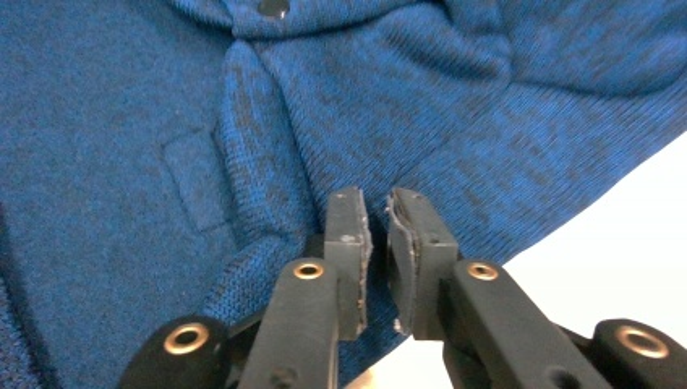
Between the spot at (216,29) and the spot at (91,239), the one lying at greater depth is the spot at (216,29).
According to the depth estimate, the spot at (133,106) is 15.3 cm from the camera.
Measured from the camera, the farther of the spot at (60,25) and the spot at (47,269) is the spot at (60,25).
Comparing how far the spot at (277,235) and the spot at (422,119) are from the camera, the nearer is the spot at (277,235).
